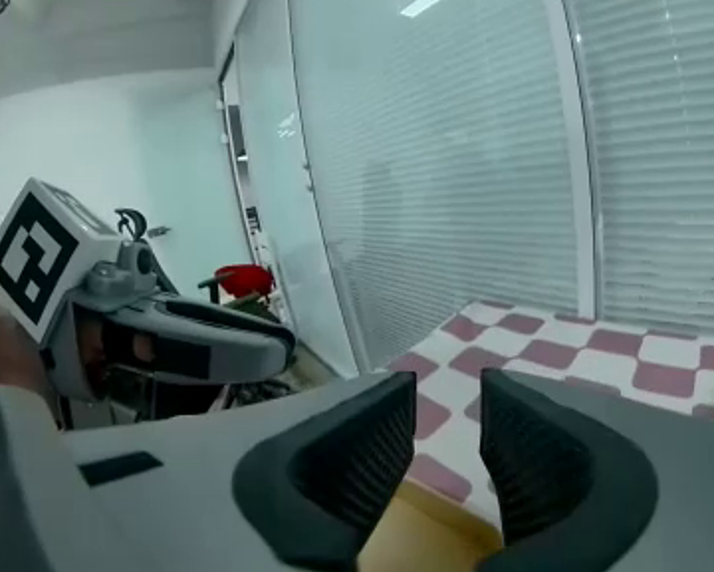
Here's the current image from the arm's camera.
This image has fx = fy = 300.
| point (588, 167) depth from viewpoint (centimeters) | 34 |
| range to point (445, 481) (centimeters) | 29 |
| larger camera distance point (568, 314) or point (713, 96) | point (568, 314) |
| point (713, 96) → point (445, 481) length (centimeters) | 59 |
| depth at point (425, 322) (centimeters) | 91 |
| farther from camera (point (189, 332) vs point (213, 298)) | point (213, 298) |
